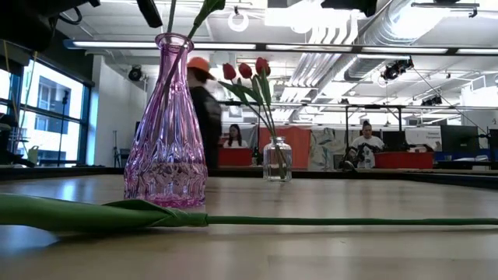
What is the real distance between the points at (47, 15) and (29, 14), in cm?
3.3
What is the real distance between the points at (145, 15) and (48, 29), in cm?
11.9
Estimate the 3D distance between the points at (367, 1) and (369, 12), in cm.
2.7
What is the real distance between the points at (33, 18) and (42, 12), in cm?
2.2
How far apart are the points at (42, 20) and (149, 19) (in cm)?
12.7
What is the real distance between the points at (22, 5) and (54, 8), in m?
0.03
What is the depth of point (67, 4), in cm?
31.4
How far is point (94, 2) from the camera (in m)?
0.32
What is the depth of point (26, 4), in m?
0.29
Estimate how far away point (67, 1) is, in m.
0.31
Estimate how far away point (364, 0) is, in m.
0.49
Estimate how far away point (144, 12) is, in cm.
36.3
